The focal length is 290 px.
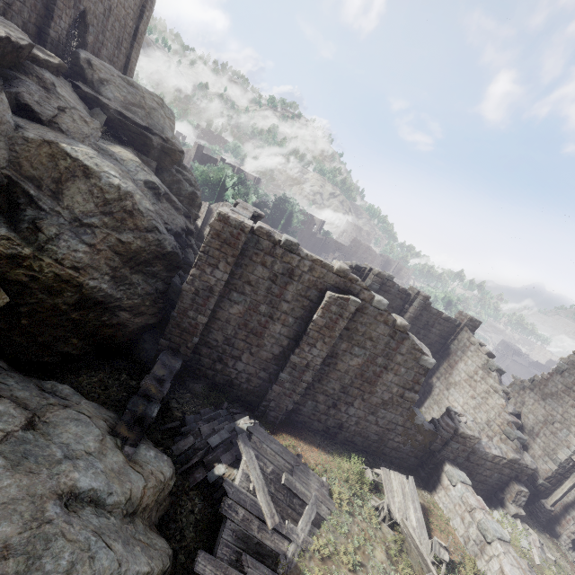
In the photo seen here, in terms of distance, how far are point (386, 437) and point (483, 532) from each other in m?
4.63

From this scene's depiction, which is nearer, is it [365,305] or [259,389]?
[365,305]

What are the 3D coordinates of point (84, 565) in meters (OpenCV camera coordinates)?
(-3.25, 4.44, 4.59)

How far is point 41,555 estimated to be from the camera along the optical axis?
450 centimetres

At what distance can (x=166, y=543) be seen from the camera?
21.4 feet

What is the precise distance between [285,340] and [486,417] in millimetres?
15287

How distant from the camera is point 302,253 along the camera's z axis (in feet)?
35.9

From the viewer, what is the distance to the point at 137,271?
10.7 meters

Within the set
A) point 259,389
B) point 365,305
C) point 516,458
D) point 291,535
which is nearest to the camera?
point 291,535

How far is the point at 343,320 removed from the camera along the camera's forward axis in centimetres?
1153

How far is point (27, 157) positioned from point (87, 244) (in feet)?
9.15

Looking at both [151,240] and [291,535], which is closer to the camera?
[291,535]

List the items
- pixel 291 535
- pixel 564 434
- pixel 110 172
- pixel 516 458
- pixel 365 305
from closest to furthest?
pixel 291 535 < pixel 110 172 < pixel 365 305 < pixel 516 458 < pixel 564 434

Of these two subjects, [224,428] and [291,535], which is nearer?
[291,535]

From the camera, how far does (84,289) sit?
911 cm

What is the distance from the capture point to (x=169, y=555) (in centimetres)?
632

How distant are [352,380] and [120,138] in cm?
1784

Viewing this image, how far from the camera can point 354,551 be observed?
9.26 m

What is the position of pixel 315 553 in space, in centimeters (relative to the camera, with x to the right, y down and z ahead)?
(84, 790, 853)

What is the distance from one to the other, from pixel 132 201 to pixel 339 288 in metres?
8.15

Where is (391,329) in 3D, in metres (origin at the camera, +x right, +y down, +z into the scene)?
(4.42, 1.78, 12.25)

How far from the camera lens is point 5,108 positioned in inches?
320

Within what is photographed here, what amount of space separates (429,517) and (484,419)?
8948mm
